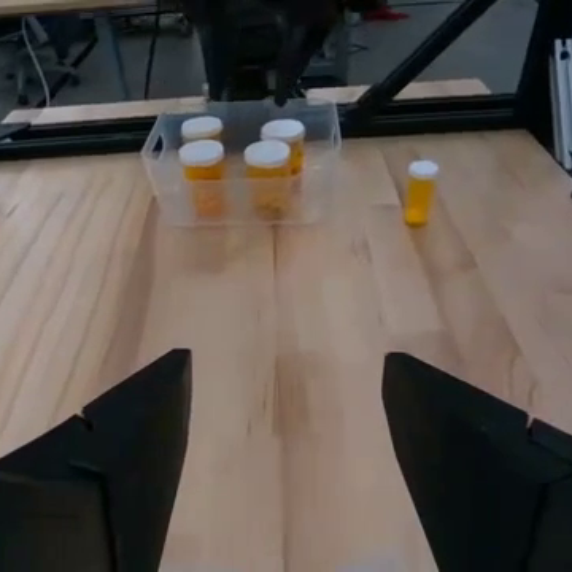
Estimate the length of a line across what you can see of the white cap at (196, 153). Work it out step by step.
Physical span ≈ 4.4 cm
Edges: (178, 153), (223, 153)
Apparent span = 223 - 178 = 45 px
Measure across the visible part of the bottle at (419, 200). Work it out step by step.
Physical span ≈ 6.1 cm
Edges: (416, 224), (424, 161)
Apparent span = √((424 - 416)² + (224 - 161)²) = 64 px
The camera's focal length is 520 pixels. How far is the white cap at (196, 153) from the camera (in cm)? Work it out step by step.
Depth = focal length × physical span / apparent span = 520 × 4.4 / 45 = 50.8 cm
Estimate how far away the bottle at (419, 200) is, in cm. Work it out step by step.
Depth = focal length × physical span / apparent span = 520 × 6.1 / 64 = 49.6 cm
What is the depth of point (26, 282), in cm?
48.1
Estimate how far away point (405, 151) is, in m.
0.636
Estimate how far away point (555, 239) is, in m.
0.485
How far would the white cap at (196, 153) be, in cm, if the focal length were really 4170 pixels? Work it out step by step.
Depth = focal length × physical span / apparent span = 4170 × 4.4 / 45 = 407.7 cm
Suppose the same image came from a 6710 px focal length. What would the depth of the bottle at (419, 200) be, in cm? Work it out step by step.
Depth = focal length × physical span / apparent span = 6710 × 6.1 / 64 = 639.5 cm
